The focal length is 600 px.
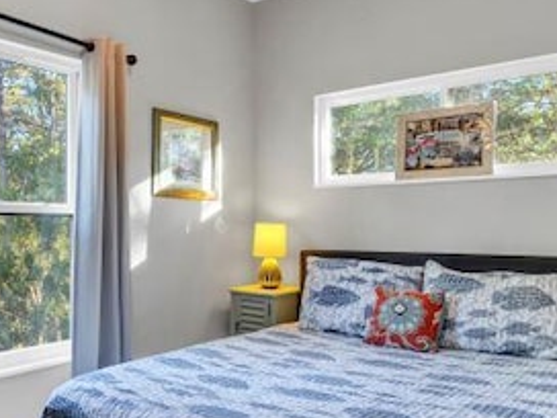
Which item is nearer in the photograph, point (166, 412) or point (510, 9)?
point (166, 412)

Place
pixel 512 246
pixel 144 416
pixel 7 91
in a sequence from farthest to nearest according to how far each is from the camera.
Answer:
pixel 512 246 → pixel 7 91 → pixel 144 416

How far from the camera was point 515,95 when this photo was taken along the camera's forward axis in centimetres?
356

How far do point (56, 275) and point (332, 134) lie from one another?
2.05 metres

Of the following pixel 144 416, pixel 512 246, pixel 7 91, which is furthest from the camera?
pixel 512 246

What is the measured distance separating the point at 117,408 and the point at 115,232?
127 centimetres

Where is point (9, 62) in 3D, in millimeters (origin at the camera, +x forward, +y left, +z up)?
(2801, 1336, 723)

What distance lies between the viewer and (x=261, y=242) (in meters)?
4.00

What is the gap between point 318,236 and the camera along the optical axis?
407cm

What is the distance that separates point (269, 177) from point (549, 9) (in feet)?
6.07

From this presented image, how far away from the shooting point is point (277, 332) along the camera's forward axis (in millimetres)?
3269

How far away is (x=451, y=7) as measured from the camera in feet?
12.2

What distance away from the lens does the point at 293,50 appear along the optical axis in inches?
168

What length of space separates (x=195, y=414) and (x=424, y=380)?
3.25 ft

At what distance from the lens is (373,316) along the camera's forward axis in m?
3.11

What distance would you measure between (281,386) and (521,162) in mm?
2013

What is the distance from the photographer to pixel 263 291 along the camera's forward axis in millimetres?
3823

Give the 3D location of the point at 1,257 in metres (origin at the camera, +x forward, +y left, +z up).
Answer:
(2.71, 1.36, -0.23)

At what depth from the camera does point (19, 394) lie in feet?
8.92

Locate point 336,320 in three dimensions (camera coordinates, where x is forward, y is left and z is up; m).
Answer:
(3.29, -0.28, -0.61)

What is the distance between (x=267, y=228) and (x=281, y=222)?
0.25 m

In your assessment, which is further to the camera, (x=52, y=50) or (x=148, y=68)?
(x=148, y=68)

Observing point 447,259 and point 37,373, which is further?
point 447,259
